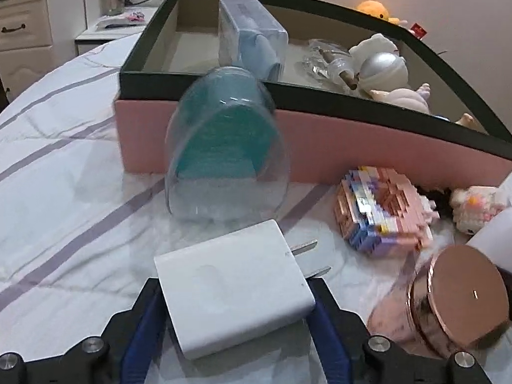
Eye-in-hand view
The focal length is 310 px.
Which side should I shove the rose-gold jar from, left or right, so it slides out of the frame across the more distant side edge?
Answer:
right
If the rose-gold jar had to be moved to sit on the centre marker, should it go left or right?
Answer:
left
